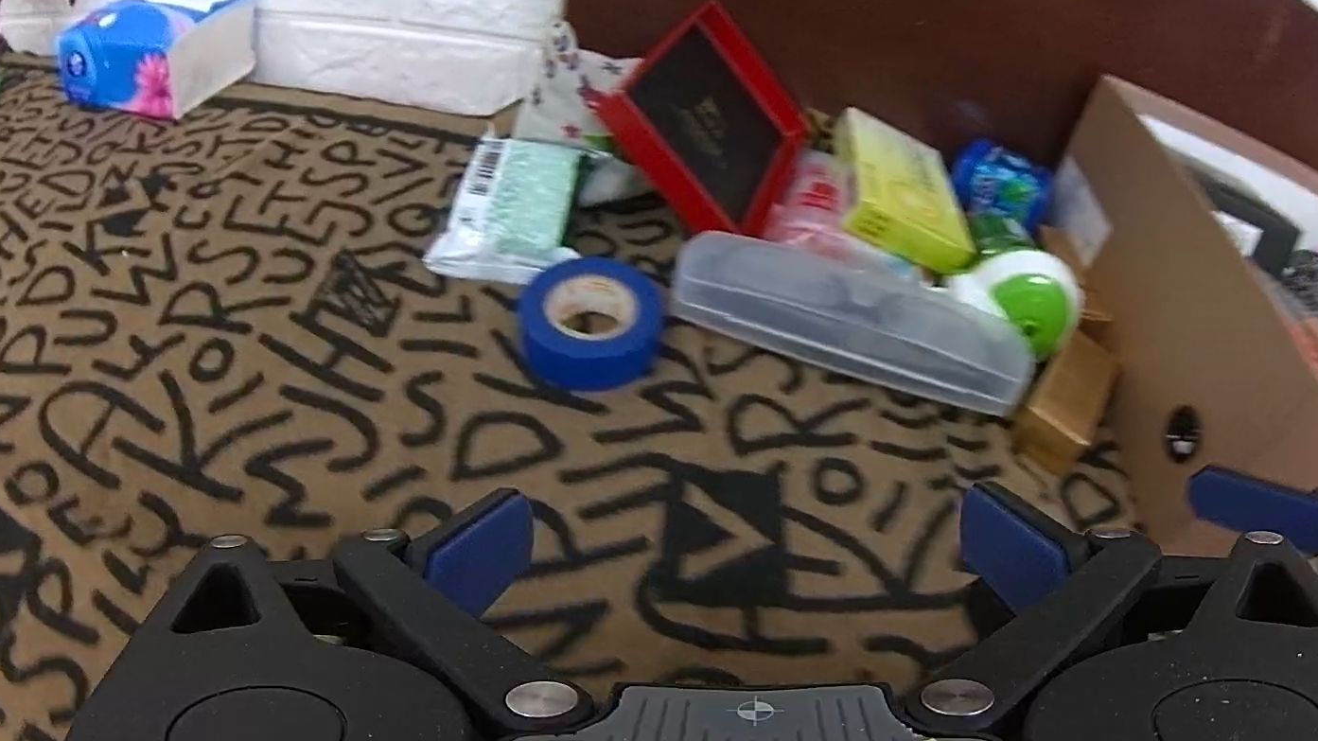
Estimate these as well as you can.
From the brown cardboard box located at (1218,379) to the blue tape roll located at (591,358) it is 10.2 inches.
The blue tape roll located at (591,358) is roughly 2.2 inches across.
